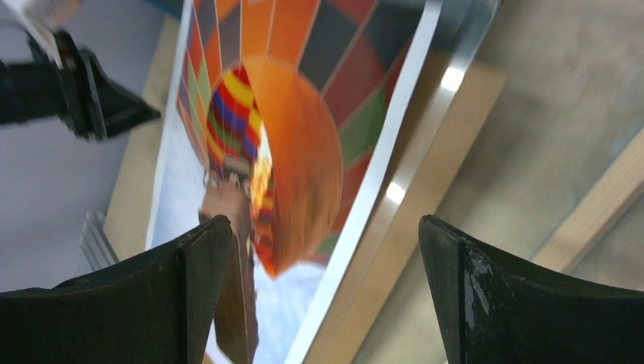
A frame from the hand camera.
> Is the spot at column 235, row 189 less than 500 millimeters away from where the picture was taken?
yep
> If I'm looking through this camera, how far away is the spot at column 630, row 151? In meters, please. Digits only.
0.177
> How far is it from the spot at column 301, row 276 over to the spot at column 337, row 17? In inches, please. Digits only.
7.8
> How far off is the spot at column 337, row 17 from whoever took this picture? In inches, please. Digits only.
8.9
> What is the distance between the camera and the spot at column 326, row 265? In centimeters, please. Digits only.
25.5
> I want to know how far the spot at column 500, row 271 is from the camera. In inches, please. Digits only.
3.3
